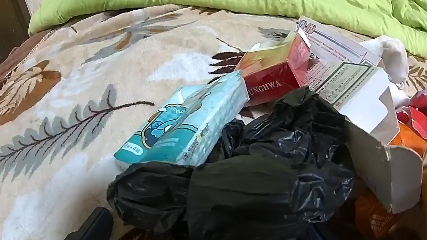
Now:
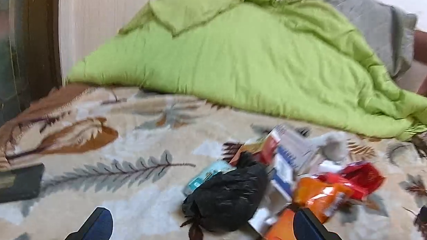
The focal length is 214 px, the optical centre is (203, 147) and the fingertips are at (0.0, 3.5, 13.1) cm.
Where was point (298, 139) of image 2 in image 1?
[342, 37]
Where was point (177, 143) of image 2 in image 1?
[129, 67]
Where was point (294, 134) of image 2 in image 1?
[331, 32]
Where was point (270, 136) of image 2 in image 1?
[296, 35]
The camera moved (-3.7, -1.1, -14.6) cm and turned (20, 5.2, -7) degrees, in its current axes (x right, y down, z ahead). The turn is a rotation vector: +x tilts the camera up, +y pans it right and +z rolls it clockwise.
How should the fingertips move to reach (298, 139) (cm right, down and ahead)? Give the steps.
In image 1: (342, 37)
Lens distortion: too large to triangulate
Depth ≈ 32.8 cm
Right of the camera ≈ 15.6 cm
Down from the camera ≈ -1.4 cm
From the fingertips = (right, down, depth) − fingertips = (15.6, -1.4, 32.8) − (0.0, 3.5, 13.1) = (15.6, -4.9, 19.7) cm
Between the fingers? no
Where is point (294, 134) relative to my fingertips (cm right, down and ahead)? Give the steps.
In image 1: (331, 32)
Lens distortion: too large to triangulate
Depth ≈ 34.1 cm
Right of the camera ≈ 15.5 cm
Down from the camera ≈ -2.3 cm
From the fingertips = (right, down, depth) − fingertips = (15.5, -2.3, 34.1) − (0.0, 3.5, 13.1) = (15.5, -5.8, 21.0) cm
Between the fingers? no
